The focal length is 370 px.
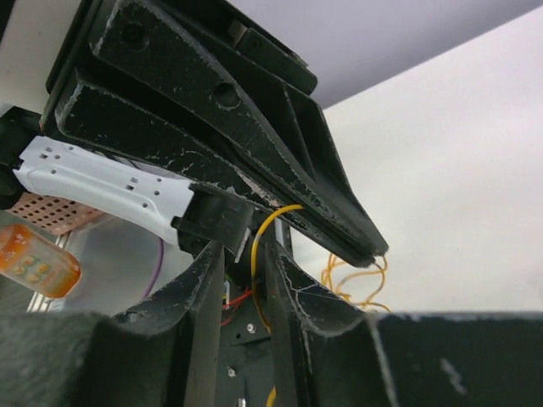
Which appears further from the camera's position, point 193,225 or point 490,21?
point 490,21

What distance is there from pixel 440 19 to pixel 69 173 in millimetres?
580

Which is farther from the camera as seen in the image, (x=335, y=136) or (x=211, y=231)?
(x=335, y=136)

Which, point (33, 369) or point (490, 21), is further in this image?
point (490, 21)

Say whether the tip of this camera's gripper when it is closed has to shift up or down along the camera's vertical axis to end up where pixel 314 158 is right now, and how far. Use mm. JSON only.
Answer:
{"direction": "up", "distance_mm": 37}

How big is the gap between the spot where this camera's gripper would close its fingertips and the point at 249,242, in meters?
0.30

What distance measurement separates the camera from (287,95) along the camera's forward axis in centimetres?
15.5

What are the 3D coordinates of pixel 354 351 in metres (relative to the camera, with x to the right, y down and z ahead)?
(0.010, 0.018, 0.045)

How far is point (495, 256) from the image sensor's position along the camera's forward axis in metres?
0.36

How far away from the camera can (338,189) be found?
0.501ft

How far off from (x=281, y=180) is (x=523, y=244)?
0.33 metres

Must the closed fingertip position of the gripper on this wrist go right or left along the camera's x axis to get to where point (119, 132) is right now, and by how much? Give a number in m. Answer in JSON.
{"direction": "left", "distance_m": 0.040}

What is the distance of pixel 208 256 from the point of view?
0.395 ft

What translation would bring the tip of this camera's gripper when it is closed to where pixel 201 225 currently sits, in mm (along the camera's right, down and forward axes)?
(-62, 6, 231)

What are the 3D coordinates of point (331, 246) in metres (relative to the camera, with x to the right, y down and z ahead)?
(0.022, 0.016, 0.138)

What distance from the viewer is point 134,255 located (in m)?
0.65

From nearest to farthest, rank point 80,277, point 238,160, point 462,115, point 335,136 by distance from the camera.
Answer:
point 238,160 → point 462,115 → point 335,136 → point 80,277

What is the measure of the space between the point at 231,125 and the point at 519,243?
13.74 inches

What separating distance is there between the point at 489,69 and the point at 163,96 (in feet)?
1.73

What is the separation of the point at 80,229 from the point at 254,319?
57.7 cm

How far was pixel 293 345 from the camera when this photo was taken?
0.08 meters

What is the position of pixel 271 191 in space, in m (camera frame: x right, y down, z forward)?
(0.000, -0.004, 0.134)

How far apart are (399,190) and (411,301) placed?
0.478 ft

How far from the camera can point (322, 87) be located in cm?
65.9

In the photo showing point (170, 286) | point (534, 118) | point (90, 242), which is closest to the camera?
point (170, 286)

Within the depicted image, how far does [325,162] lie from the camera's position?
163mm

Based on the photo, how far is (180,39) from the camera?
0.11 m
